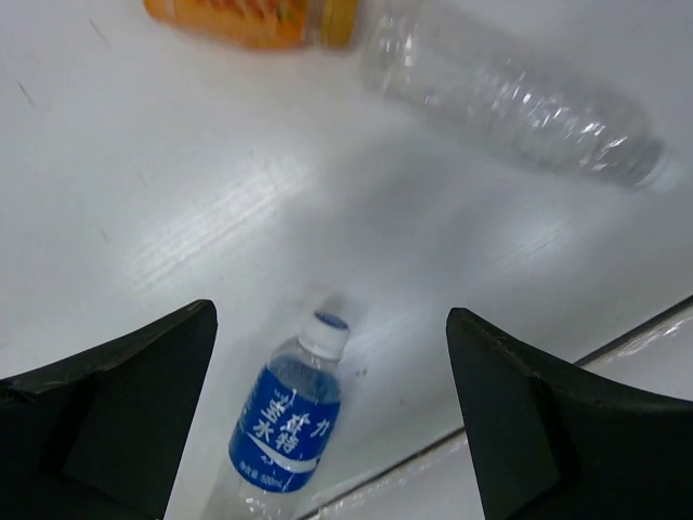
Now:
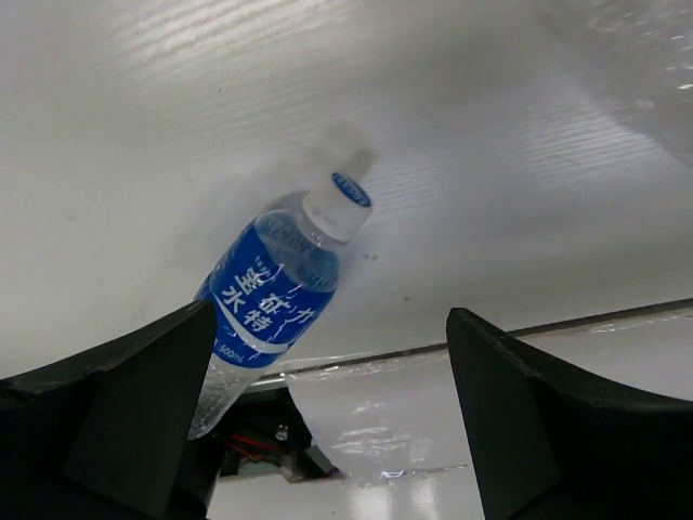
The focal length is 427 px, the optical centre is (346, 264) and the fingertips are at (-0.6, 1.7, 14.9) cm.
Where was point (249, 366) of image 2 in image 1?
[288, 491]
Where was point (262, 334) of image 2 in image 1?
[293, 453]
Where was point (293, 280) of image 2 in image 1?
[307, 398]
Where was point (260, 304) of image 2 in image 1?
[286, 427]
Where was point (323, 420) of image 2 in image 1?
out of view
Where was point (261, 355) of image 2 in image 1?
[296, 476]
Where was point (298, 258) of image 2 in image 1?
[306, 382]
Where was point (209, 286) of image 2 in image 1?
[240, 429]
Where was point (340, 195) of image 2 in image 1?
[324, 325]
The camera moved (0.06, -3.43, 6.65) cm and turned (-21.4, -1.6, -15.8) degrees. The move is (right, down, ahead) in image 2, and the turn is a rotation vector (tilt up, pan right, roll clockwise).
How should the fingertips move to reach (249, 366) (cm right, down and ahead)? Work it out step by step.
In image 1: (288, 491)
Lens distortion: small
With the camera's turn undone = (288, 491) rotated by (21.4, 1.6, 15.8) degrees = (273, 295)
Shift in y = 295 - 366 = -71 px
Pixels from centre = 295 - 264 = 31 px
Depth = (focal length * move down - pixels from centre * move ahead) / shift = (427 * (-3.43) - 31 * 6.65) / (-71) = (-1464.61 - 206.15) / (-71) = -1670.76 / (-71) = 23.5 cm
Right of the camera = (x - centre x) * depth / focal length = (249 - 346) * 23.5 / 427 = -5.3 cm
Down from the camera = (y - centre y) * depth / focal length = (366 - 264) * 23.5 / 427 = 5.6 cm
Offset = (right, down, depth) - fingertips = (-5.3, 5.6, 23.5) - (-0.6, 1.7, 14.9) = (-4.7, 3.9, 8.6) cm
Would closing now pinch that exact spot? no
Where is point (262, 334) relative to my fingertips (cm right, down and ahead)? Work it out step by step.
In image 1: (293, 453)
Lens distortion: small
With the camera's turn undone = (293, 453) rotated by (21.4, 1.6, 15.8) degrees = (284, 266)
Shift in y = 266 - 334 = -68 px
Pixels from centre = 266 - 264 = 2 px
Depth = (focal length * move down - pixels from centre * move ahead) / shift = (427 * (-3.43) - 2 * 6.65) / (-68) = (-1464.61 - 13.3) / (-68) = -1477.91 / (-68) = 21.7 cm
Right of the camera = (x - centre x) * depth / focal length = (262 - 346) * 21.7 / 427 = -4.3 cm
Down from the camera = (y - centre y) * depth / focal length = (334 - 264) * 21.7 / 427 = 3.6 cm
Offset = (right, down, depth) - fingertips = (-4.3, 3.6, 21.7) - (-0.6, 1.7, 14.9) = (-3.7, 1.9, 6.8) cm
Would closing now pinch that exact spot? no
